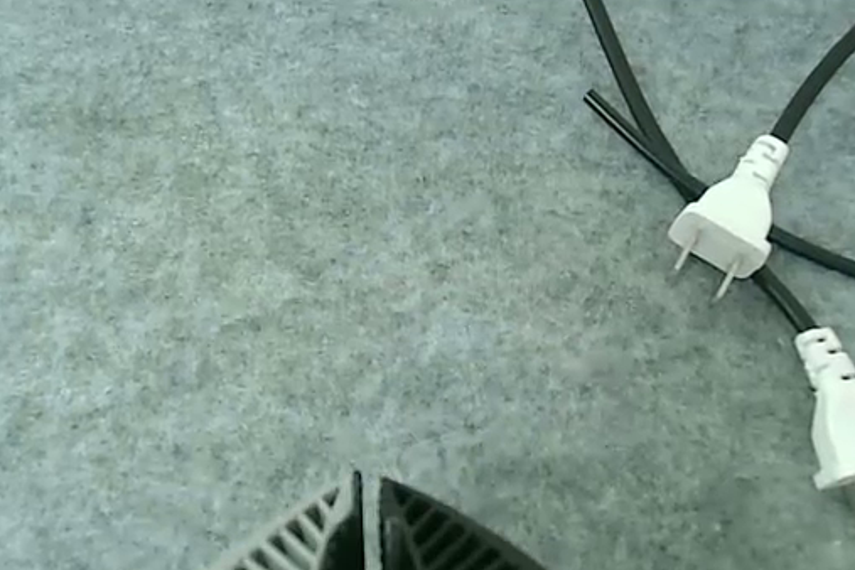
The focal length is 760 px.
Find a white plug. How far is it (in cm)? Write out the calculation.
Position in the image: (725, 223)
Edges: (712, 187), (770, 248)
Apparent size = √((770 − 712)² + (248 − 187)²) = 84 px
True size ≈ 2.2 cm
Distance = focal length × true size / apparent size = 760 × 2.2 / 84 = 19.9 cm
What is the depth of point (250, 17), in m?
0.251
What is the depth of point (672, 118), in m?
0.230
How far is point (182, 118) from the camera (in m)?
0.235
